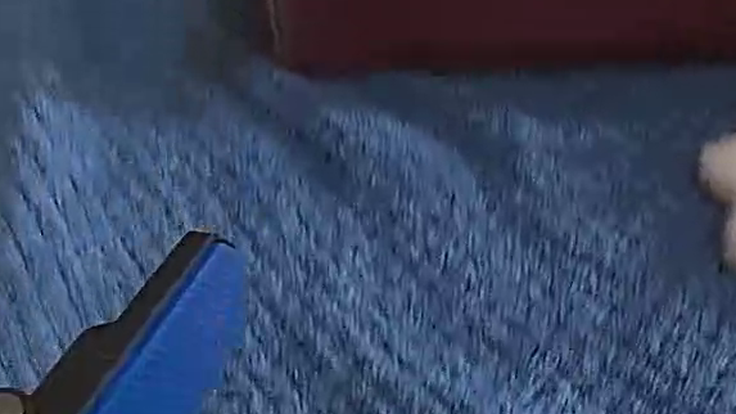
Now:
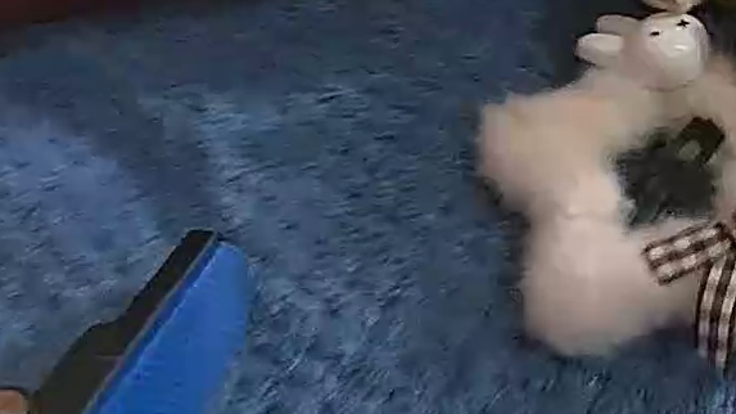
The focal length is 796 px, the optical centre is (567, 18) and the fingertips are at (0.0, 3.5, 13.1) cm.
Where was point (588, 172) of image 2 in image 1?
out of view
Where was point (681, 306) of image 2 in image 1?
out of view
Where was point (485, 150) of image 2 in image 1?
[704, 163]
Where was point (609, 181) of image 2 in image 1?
out of view
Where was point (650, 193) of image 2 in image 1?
out of view
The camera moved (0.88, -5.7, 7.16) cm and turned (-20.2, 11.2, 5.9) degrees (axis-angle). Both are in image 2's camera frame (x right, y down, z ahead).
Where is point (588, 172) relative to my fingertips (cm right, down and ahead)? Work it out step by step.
Same point in image 1: out of view, so can't triangulate
Estimated depth ≈ 12.2 cm
Right of the camera = (x − centre x) × depth ÷ focal length = (588 − 567) × 12.2 ÷ 796 = 0.3 cm
Down from the camera = (y − centre y) × depth ÷ focal length = (172 − 18) × 12.2 ÷ 796 = 2.4 cm
From the fingertips = (right, down, depth) − fingertips = (0.3, 2.4, 12.2) − (0.0, 3.5, 13.1) = (0.3, -1.1, -0.9) cm
Between the fingers? maybe
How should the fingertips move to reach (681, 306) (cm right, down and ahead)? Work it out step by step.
Same point in image 1: out of view, so can't triangulate
Estimated depth ≈ 11.1 cm
Right of the camera ≈ 1.7 cm
Down from the camera ≈ 4.2 cm
From the fingertips = (right, down, depth) − fingertips = (1.7, 4.2, 11.1) − (0.0, 3.5, 13.1) = (1.7, 0.7, -2.0) cm
Between the fingers? yes
